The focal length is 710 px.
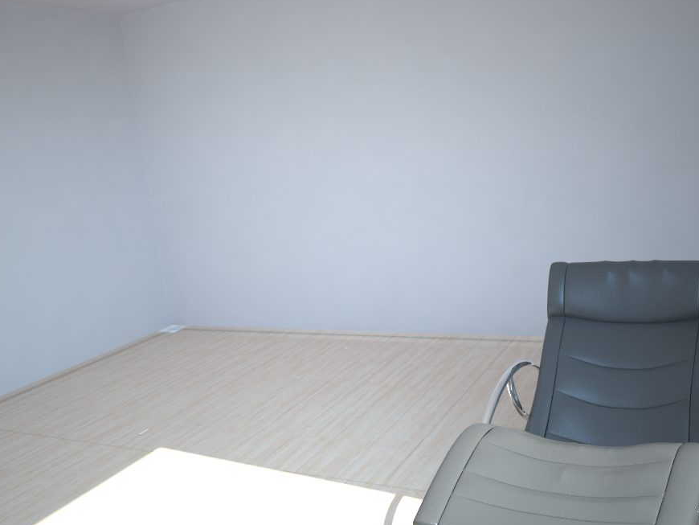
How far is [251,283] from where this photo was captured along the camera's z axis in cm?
643

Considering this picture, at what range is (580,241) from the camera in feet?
16.4

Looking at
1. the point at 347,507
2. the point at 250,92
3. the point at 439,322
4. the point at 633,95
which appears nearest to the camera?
the point at 347,507

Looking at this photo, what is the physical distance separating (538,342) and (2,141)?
4.31 metres

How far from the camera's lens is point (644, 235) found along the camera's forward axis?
479cm

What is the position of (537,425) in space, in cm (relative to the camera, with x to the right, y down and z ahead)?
(76, 66, 286)

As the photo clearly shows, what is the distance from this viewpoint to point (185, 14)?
616cm

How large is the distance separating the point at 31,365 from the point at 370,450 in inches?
125

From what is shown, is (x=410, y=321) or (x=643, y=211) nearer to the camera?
(x=643, y=211)

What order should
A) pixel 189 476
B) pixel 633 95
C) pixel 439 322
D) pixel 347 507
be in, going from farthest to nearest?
pixel 439 322
pixel 633 95
pixel 189 476
pixel 347 507

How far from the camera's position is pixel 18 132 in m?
5.55

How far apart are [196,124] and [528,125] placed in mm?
2948

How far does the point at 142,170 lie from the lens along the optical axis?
22.0 ft

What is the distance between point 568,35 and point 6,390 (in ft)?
15.7

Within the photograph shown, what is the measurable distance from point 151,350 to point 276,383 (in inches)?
68.9

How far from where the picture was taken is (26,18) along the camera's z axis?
5.64 m

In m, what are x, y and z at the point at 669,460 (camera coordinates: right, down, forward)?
(0.86, 0.53, 1.89)

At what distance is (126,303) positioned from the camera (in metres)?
6.48

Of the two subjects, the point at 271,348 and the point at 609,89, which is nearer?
the point at 609,89

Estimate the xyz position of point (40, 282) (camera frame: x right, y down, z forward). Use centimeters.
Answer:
(-246, 16, 569)

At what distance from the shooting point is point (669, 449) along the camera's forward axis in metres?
1.96

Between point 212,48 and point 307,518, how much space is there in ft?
14.1

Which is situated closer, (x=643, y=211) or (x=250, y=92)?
(x=643, y=211)
